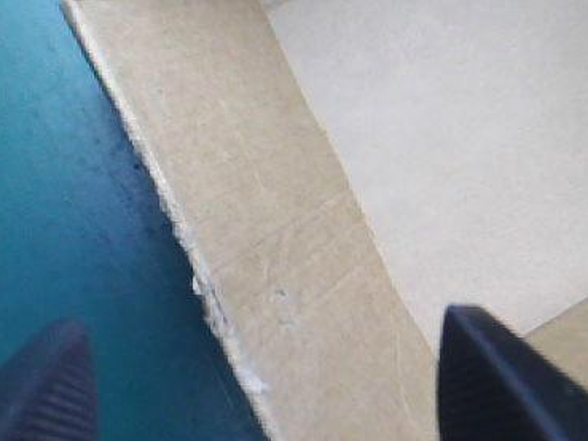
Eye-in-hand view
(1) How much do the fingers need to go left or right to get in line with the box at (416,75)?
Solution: right: 3 in
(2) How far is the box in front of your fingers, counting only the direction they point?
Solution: 9 in
